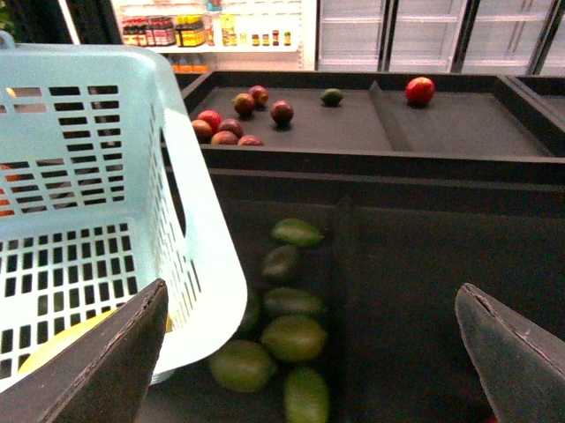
### What is the remaining forward travel for the fingers to reach the basket seen at (x=107, y=159)? Roughly is fine.
272 mm

### What direction, left or right, puts the gripper in line with the basket seen at (x=107, y=159)?
Left

### Am I, at my fingertips, closer than 230 mm to the avocado seen at (x=293, y=337)? Reply YES or NO.
NO

